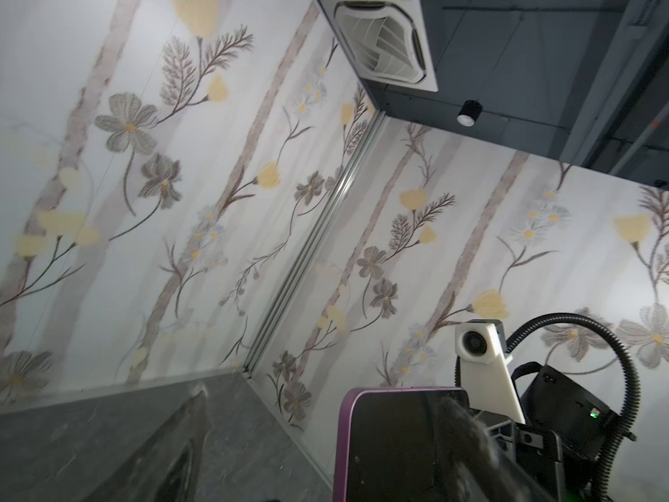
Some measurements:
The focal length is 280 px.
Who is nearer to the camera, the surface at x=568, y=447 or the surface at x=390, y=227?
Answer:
The surface at x=568, y=447.
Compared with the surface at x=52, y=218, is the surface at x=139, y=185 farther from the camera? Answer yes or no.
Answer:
Yes.
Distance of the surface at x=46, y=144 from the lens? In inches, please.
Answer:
15.7 inches.
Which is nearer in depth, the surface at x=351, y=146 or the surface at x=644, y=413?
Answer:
The surface at x=644, y=413.
